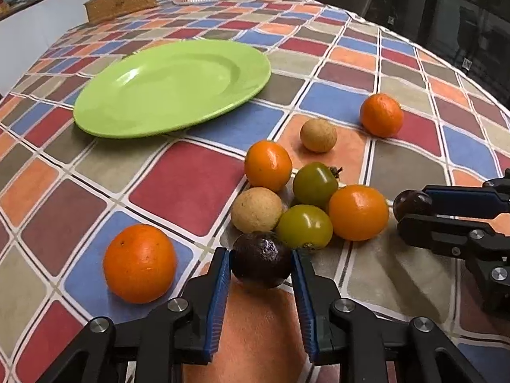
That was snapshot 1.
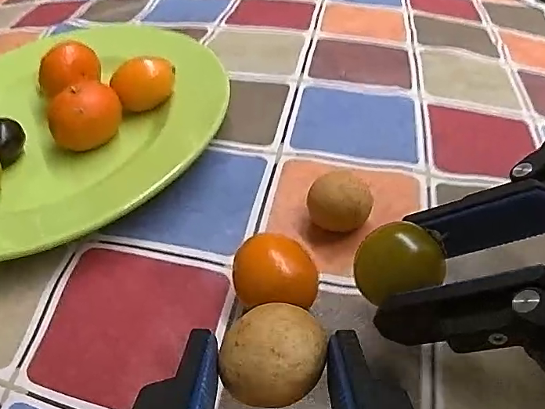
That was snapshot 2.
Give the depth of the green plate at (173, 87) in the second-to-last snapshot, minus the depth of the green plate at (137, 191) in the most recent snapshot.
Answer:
2.5 inches
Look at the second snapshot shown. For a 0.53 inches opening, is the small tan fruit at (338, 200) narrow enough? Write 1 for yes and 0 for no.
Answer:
0
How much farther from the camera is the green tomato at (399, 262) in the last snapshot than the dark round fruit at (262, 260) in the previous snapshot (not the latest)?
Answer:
1.2 inches
